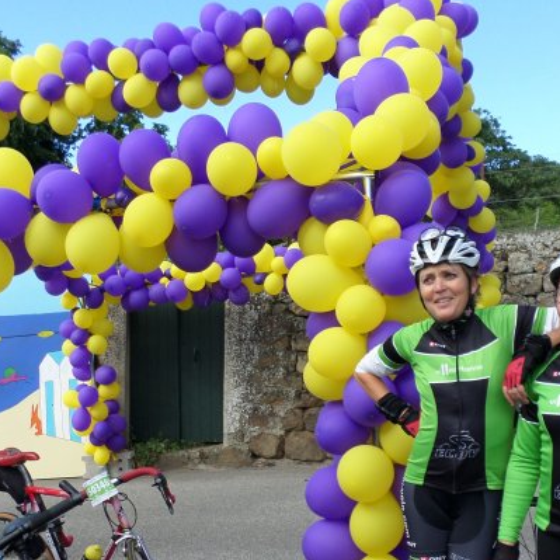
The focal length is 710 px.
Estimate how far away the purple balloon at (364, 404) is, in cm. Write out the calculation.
Endpoints: (346, 383), (381, 424)
Actual size ≈ 23.0 cm
Apparent size = √((381 − 346)² + (424 − 383)²) = 54 px
Distance from the camera = focal length × actual size / apparent size = 710 × 23.0 / 54 = 302.4 cm
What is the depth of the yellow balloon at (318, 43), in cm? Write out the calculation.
Endpoints: (321, 27), (321, 63)
Actual size ≈ 26.4 cm
Apparent size = 63 − 27 = 36 px
Distance from the camera = focal length × actual size / apparent size = 710 × 26.4 / 36 = 520.7 cm
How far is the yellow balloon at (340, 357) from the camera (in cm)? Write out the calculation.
Endpoints: (310, 341), (358, 362)
Actual size ≈ 22.7 cm
Apparent size = √((358 − 310)² + (362 − 341)²) = 52 px
Distance from the camera = focal length × actual size / apparent size = 710 × 22.7 / 52 = 309.9 cm
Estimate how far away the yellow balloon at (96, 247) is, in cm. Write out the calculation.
Endpoints: (93, 213), (93, 274)
Actual size ≈ 27.5 cm
Apparent size = 274 − 213 = 61 px
Distance from the camera = focal length × actual size / apparent size = 710 × 27.5 / 61 = 320.1 cm
